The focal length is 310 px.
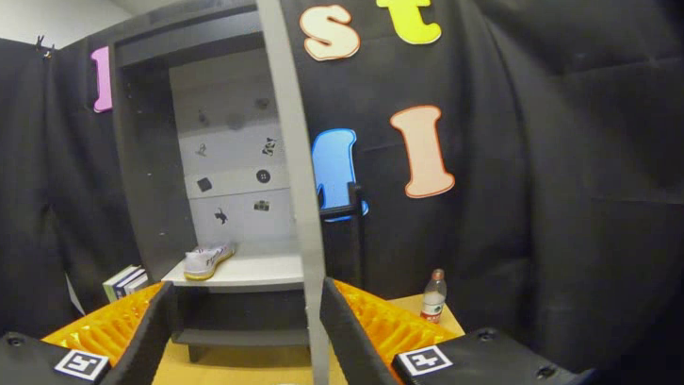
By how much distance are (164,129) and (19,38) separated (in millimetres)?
840

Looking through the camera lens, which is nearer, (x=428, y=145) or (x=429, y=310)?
(x=429, y=310)

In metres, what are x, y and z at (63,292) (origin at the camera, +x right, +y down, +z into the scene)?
(-0.939, 0.462, 0.716)

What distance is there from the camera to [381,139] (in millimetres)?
921

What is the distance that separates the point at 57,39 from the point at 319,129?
1169mm

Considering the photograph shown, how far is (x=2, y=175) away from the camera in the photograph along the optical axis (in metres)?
0.504

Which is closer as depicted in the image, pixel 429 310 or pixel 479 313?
pixel 429 310

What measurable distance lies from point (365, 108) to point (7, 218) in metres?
1.211

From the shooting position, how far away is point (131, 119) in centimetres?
51.9

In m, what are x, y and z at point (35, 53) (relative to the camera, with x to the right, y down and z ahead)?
(-1.078, -0.581, 0.585)

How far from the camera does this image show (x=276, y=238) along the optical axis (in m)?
0.834

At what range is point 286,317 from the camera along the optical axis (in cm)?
71.8

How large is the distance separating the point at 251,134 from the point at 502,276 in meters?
1.023

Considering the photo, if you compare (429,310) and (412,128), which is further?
(412,128)

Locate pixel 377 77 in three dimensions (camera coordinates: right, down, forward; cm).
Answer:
(12.7, -39.5, 89.6)

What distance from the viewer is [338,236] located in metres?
0.941

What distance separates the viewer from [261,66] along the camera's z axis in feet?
2.482

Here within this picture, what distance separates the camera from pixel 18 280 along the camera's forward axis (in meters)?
0.526

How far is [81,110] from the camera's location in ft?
2.315

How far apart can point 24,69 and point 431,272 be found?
1649mm

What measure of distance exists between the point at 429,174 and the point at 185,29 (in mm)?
800
